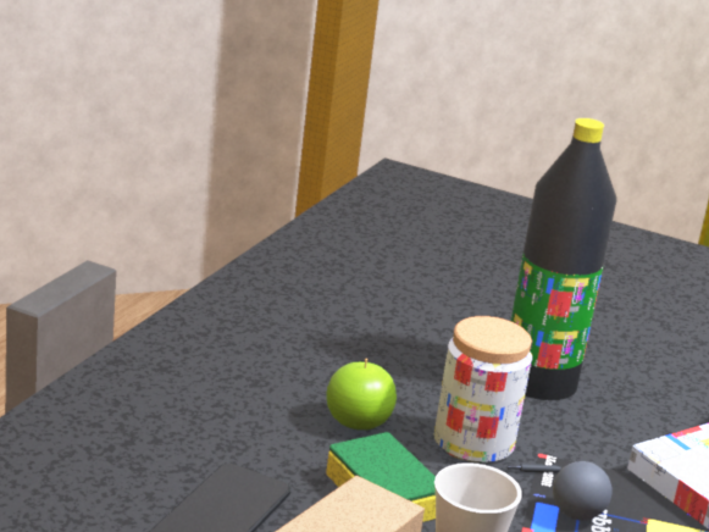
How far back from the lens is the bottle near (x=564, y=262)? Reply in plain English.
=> The depth is 1.56 m.
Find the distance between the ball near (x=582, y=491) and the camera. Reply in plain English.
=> It's about 1.39 m away.
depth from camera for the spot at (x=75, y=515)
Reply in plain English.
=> Roughly 1.33 m.
